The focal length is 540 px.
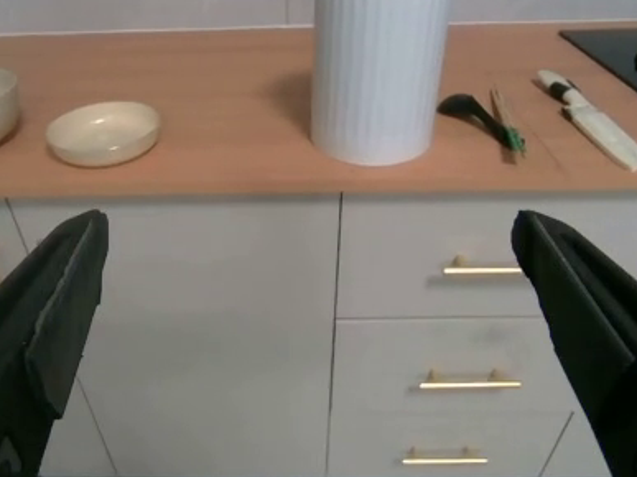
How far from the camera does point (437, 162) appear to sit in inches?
24.30

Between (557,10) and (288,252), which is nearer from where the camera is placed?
(288,252)

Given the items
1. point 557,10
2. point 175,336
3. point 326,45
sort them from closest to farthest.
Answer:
point 326,45, point 175,336, point 557,10

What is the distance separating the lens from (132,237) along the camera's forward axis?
629 mm

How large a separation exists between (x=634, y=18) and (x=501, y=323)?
72.4cm

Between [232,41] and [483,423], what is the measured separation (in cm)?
79.1

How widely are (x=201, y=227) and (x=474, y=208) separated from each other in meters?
0.315

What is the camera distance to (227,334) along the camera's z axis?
743mm

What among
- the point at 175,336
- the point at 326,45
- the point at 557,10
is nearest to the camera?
the point at 326,45

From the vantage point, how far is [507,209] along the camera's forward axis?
637 millimetres

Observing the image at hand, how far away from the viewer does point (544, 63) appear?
2.893ft

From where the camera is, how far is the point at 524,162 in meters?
0.627

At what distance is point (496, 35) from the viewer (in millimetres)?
1003

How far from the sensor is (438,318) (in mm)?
743

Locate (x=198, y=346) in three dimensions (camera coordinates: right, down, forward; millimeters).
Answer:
(-171, 153, 756)

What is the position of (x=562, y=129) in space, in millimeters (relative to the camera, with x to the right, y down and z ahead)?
(300, -136, 692)

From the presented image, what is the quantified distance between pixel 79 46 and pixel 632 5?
1041mm

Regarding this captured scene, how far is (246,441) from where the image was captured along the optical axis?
0.912 metres

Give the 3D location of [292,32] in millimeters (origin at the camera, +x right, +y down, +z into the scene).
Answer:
(-51, -391, 1020)

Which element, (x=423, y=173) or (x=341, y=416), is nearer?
(x=423, y=173)

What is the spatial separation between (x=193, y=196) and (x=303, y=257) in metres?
0.155

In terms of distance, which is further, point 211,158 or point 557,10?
point 557,10

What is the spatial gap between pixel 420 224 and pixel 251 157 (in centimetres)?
21.2
